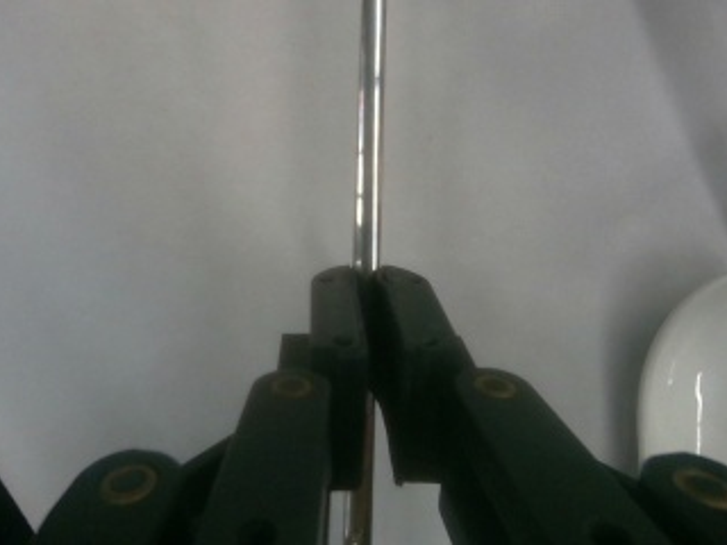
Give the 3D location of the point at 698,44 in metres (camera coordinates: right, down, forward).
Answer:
(0.089, -0.061, 0.140)

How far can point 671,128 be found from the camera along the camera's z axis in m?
0.141

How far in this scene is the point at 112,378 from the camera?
0.439 ft

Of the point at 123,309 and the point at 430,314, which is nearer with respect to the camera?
the point at 430,314

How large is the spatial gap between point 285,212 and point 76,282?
0.061 meters

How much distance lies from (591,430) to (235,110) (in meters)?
0.135

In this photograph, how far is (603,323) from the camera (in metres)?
0.145

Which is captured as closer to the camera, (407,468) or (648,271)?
(407,468)

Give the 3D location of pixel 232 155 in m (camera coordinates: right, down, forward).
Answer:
(-0.035, -0.032, 0.131)

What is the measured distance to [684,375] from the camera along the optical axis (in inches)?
5.73

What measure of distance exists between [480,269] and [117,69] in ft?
0.369

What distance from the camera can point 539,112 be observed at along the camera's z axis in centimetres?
13.8

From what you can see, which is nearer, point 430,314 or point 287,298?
point 430,314

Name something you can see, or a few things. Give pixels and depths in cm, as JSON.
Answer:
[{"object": "white spoon", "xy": [716, 364], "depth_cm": 14.6}, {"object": "thin metal rod", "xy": [369, 137], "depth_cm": 13.3}]

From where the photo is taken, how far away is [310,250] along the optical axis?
0.445ft

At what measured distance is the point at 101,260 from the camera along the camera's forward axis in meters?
0.130

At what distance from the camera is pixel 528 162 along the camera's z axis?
5.46 inches

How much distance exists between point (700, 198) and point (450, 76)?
77 mm
